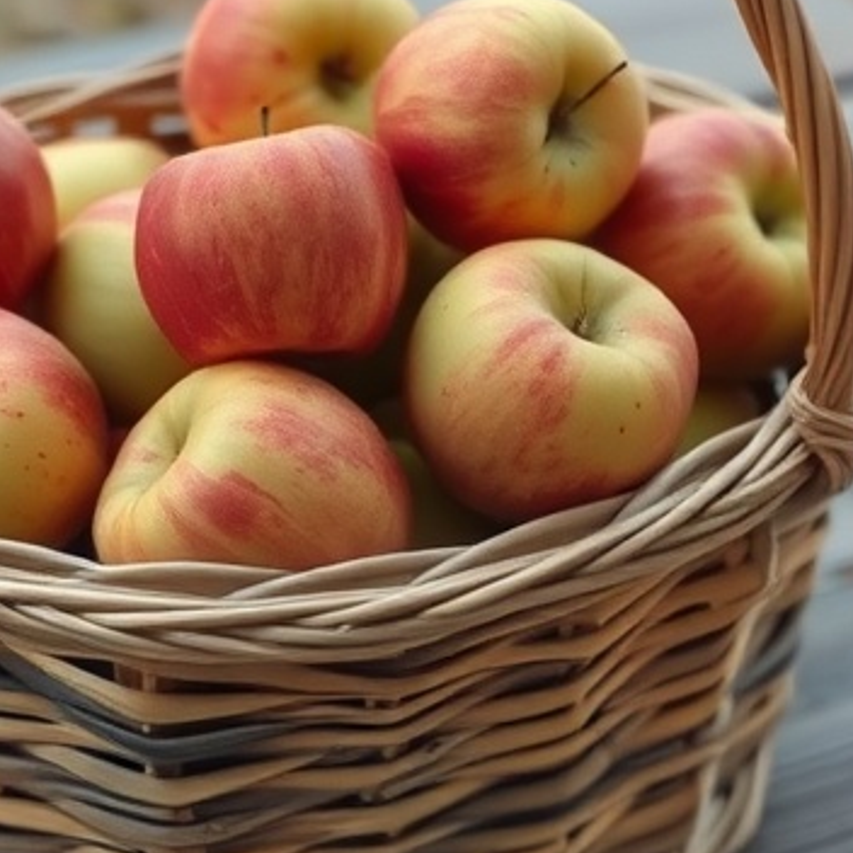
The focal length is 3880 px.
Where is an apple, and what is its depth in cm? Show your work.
Location: (253, 476)
Edge pixels: (105, 481), (401, 471)
Apparent span = √((401 - 105)² + (481 - 471)²) = 296 px
Physical span ≈ 7.5 cm
Distance = focal length · physical span / apparent span = 3880 · 7.5 / 296 = 98.3 cm
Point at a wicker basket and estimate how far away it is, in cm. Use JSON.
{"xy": [340, 684], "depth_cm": 93.6}
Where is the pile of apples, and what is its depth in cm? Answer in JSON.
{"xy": [299, 287], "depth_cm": 101.4}
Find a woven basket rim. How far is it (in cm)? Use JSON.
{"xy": [379, 585], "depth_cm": 95.7}
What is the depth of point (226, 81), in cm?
113.0
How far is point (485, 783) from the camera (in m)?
0.992
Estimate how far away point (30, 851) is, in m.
1.003
